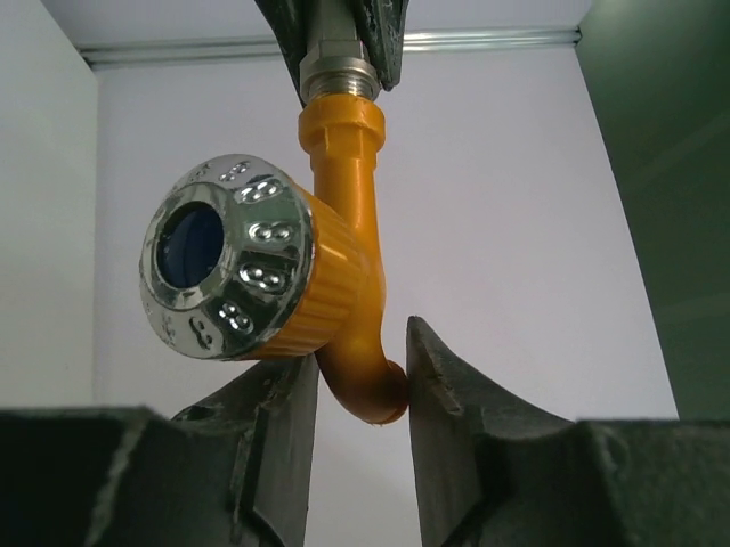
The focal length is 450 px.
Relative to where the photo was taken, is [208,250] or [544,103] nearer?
[208,250]

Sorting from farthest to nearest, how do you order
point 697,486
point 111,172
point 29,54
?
point 111,172 → point 29,54 → point 697,486

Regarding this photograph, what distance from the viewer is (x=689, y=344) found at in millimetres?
1732

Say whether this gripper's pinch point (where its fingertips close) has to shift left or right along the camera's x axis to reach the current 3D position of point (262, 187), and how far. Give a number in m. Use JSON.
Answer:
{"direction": "left", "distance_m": 0.019}

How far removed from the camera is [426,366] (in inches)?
4.05

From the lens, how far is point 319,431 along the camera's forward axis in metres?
0.699

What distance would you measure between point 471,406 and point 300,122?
0.103 metres

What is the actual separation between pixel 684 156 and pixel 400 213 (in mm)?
1381

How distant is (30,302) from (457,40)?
0.837m

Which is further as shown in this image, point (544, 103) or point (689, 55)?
point (689, 55)

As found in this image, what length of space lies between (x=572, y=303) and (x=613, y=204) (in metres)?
0.220

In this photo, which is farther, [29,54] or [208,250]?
[29,54]

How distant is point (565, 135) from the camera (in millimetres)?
860

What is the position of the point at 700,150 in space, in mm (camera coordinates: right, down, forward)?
(1153, -425, 1530)

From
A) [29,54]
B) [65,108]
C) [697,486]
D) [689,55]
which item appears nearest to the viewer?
[697,486]

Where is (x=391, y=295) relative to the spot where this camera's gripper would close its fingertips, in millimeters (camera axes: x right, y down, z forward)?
(40, 21, 594)

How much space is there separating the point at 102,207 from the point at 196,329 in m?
0.792

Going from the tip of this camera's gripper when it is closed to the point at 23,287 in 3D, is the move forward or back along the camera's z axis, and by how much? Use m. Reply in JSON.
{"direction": "forward", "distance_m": 0.379}

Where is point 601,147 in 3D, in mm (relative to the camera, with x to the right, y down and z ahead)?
(454, -245, 862)

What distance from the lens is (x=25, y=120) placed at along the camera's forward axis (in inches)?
22.41

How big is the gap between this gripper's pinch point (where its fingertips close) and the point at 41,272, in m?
0.593

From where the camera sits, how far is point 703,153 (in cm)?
152.5

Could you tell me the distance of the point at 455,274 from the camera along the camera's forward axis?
764mm

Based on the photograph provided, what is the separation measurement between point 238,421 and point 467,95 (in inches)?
35.30

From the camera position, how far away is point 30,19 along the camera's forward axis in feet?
1.985

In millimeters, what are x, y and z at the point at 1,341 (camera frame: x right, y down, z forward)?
(-401, 74, 481)

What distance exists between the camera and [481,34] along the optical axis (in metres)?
0.875
